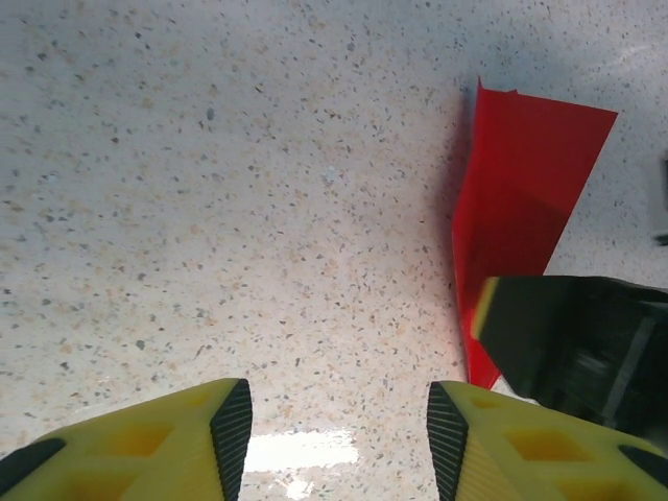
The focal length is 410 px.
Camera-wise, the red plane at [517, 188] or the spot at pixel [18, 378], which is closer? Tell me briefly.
It's the spot at pixel [18, 378].

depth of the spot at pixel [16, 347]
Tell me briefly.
153 mm or so.

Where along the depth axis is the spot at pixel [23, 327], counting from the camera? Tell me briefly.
154 mm, roughly.

